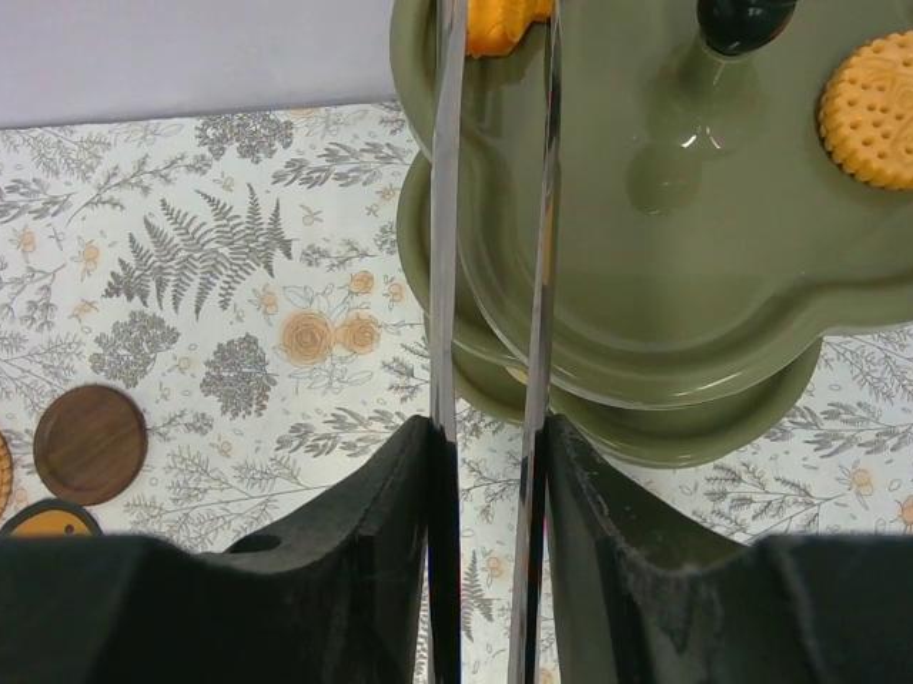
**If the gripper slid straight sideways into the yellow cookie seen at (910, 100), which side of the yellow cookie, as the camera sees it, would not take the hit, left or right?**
Right

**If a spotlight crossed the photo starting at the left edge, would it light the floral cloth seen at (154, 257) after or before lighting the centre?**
Before

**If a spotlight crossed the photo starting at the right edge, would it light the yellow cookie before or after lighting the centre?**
Before

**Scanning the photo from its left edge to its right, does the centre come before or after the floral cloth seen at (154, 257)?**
After

